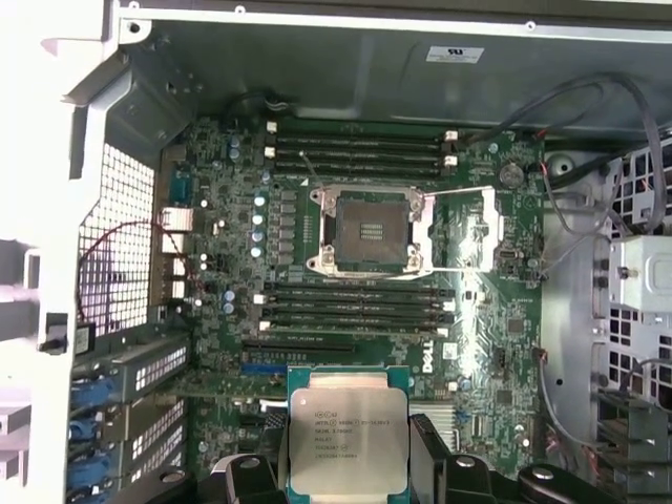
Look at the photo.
For the surface at (222, 326) versus the cpu located at (347, 442), the deeper object is the surface at (222, 326).
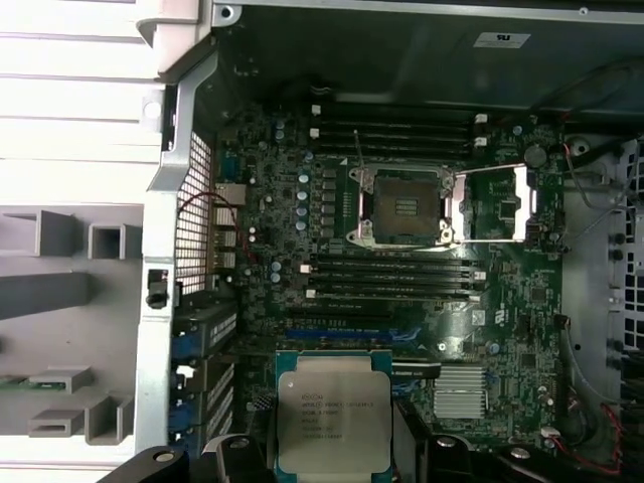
For the cpu located at (333, 424) versus the green motherboard located at (522, 301), the deeper object is the green motherboard.
